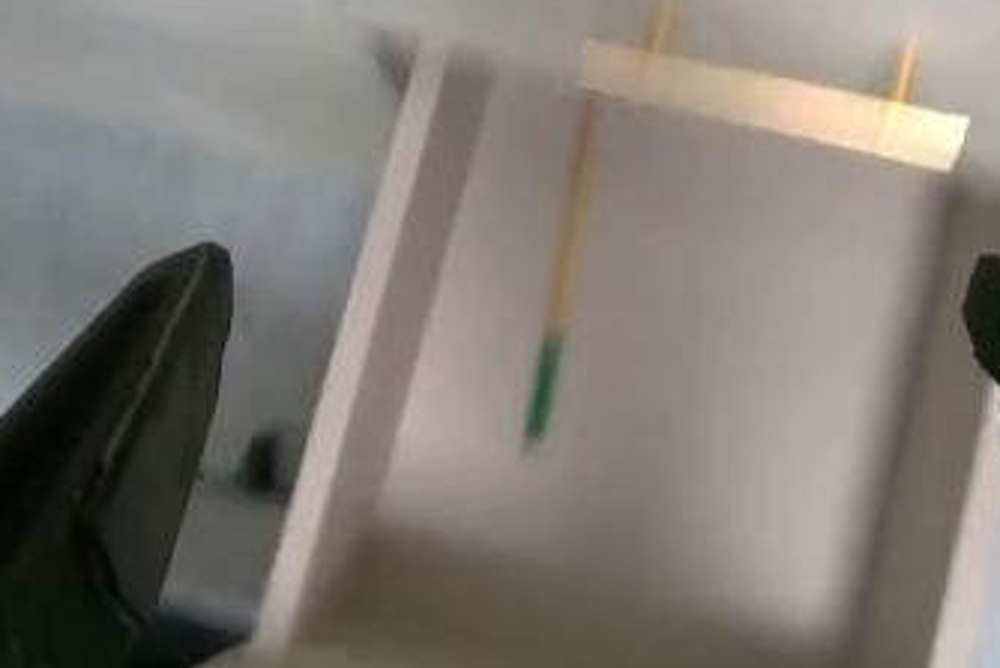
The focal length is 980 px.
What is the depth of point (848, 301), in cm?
63.0
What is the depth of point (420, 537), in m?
0.645
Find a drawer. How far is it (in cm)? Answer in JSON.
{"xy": [621, 621], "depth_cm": 62.9}
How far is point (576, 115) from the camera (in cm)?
65.7
